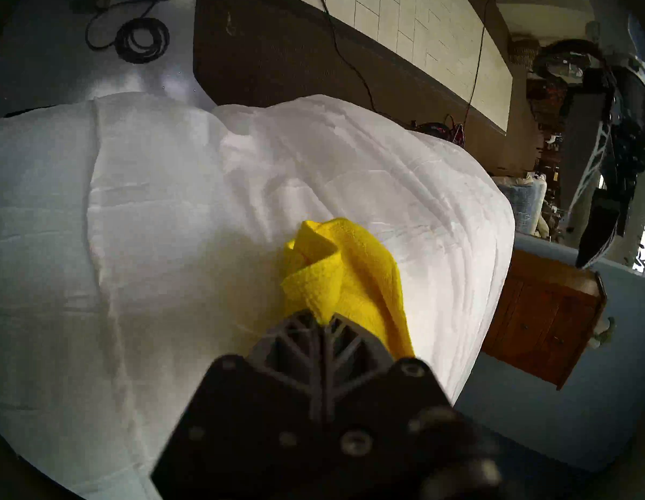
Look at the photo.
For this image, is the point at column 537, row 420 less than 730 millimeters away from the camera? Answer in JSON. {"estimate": false}
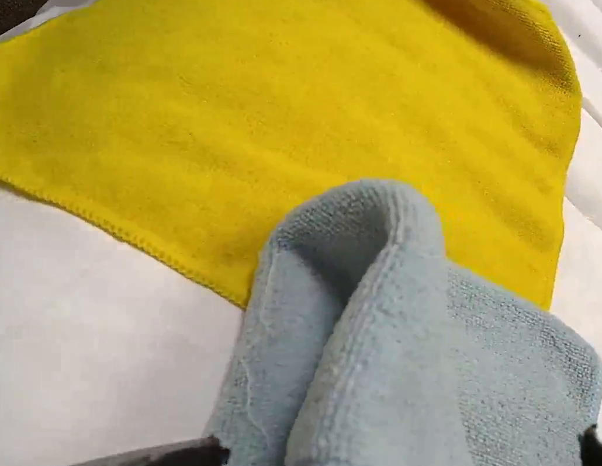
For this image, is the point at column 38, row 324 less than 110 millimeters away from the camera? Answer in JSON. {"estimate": false}
